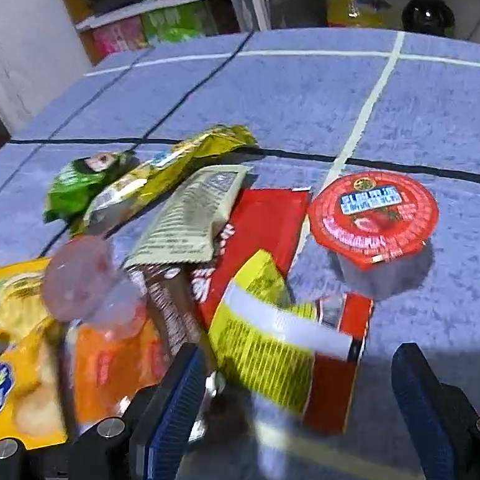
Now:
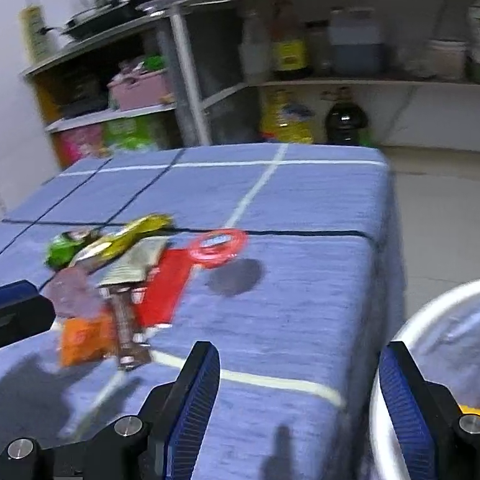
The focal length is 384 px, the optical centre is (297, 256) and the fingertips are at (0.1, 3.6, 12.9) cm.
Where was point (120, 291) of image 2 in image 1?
[168, 277]
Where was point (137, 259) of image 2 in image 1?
[196, 213]
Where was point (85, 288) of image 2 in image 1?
[107, 265]
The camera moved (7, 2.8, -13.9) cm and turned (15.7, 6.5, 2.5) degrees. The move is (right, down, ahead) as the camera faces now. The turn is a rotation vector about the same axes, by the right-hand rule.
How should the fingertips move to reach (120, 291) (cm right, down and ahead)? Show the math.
Match in image 1: (168, 277)
Lens distortion: significant, but it mostly cancels in the depth
With the camera's turn undone = (168, 277) rotated by (-15.7, -6.5, -2.5) degrees = (111, 398)
Parallax in y = 398 - 291 = 107 px
Pixels from centre = 398 - 256 = 142 px
Depth = (focal length * move down - pixels from centre * move ahead) / parallax = (384 * 2.8 - 142 * (-13.9)) / 107 = (1075.2 - (-1973.8)) / 107 = 3049 / 107 = 28.5 cm
Right of the camera: about -14.2 cm
Down from the camera: about 2.8 cm
Offset = (right, down, depth) - fingertips = (-14.2, 2.8, 28.5) - (0.1, 3.6, 12.9) = (-14.3, -0.8, 15.6) cm
Between the fingers? no
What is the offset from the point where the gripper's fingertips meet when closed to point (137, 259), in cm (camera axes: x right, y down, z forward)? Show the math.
Match in image 1: (196, 213)
Lens distortion: significant, but it mostly cancels in the depth
With the camera's turn undone = (196, 213) rotated by (-15.7, -6.5, -2.5) degrees = (147, 325)
Parallax in y = 325 - 259 = 66 px
Pixels from centre = 325 - 256 = 69 px
Depth = (focal length * move down - pixels from centre * move ahead) / parallax = (384 * 2.8 - 69 * (-13.9)) / 66 = (1075.2 - (-959.1)) / 66 = 2034.3 / 66 = 30.8 cm
Right of the camera: about -13.7 cm
Down from the camera: about 0.3 cm
Offset = (right, down, depth) - fingertips = (-13.7, 0.3, 30.8) - (0.1, 3.6, 12.9) = (-13.8, -3.3, 17.9) cm
Between the fingers? no
